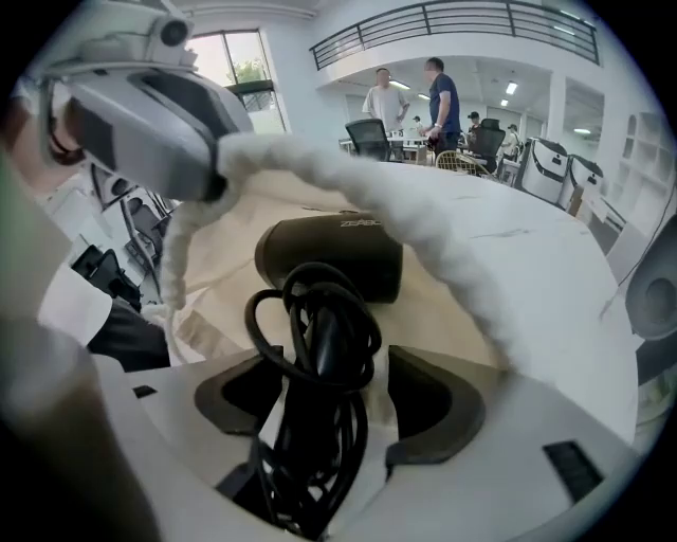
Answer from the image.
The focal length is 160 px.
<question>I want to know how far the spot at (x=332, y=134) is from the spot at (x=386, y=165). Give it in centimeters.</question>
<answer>~540.9 cm</answer>
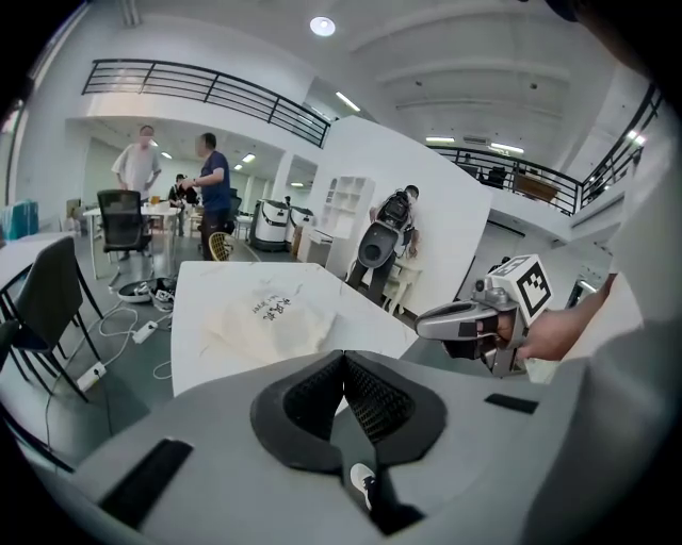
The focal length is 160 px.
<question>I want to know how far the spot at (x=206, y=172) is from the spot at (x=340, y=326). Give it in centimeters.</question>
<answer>~197.4 cm</answer>
